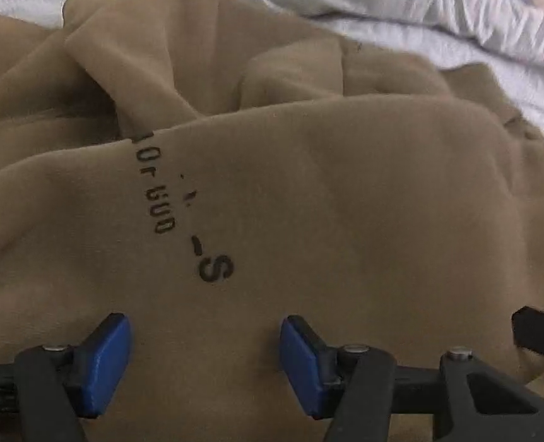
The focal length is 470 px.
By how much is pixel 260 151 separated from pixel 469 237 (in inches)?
3.63

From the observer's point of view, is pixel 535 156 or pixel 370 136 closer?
pixel 370 136

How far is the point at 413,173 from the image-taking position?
7.09 inches

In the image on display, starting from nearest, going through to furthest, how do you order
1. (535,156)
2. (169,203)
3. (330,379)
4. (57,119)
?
(330,379) → (169,203) → (57,119) → (535,156)

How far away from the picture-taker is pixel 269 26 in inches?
13.31

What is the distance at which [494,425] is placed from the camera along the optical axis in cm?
7.0

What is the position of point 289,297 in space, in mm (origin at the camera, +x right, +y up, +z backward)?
(6, -27, -168)

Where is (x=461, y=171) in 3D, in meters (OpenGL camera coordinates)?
(0.080, 0.020, -0.189)

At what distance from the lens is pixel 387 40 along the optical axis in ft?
1.734

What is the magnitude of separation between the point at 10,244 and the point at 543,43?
731 mm

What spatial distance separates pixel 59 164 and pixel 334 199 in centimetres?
10.0

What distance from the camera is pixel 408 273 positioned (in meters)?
0.177

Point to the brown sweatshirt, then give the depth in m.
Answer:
(269, 199), 0.172 m

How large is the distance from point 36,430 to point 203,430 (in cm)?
8.3

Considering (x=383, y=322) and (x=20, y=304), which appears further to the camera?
(x=383, y=322)

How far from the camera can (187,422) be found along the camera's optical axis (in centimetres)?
14.0

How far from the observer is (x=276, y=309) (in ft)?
0.547

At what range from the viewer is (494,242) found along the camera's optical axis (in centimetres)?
18.8
